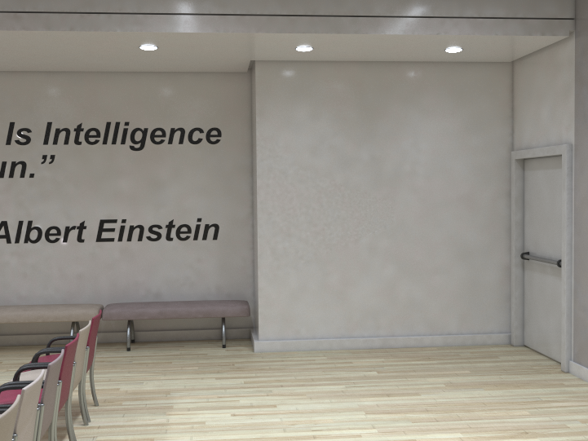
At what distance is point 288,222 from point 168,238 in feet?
5.68

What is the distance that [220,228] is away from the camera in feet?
31.2

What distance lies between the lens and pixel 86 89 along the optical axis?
9258mm

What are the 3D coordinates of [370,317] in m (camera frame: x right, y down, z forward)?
(0.94, 1.20, 8.93)

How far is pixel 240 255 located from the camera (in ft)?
31.4

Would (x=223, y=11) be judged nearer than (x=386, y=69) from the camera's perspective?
Yes

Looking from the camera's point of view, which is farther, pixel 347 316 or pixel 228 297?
pixel 228 297

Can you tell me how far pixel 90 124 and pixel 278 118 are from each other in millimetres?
2510

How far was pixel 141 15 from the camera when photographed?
6.98m

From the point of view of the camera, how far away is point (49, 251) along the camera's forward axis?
9282mm

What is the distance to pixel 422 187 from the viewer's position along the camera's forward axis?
8.94m

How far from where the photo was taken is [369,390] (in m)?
7.02

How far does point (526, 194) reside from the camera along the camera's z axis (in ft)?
28.9

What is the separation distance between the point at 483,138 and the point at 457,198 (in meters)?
0.81

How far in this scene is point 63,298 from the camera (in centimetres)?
933

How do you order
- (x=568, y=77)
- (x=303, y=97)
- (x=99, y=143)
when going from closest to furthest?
(x=568, y=77), (x=303, y=97), (x=99, y=143)

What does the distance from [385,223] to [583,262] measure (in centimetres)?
240

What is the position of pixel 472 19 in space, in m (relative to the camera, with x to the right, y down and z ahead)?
(1.81, -2.03, 7.35)

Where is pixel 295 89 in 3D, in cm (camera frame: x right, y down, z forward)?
(2, -158, 871)

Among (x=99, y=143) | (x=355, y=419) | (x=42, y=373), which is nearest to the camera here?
(x=42, y=373)

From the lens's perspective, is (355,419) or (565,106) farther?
(565,106)

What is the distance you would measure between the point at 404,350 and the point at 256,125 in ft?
10.7

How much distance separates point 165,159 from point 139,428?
4.29 m
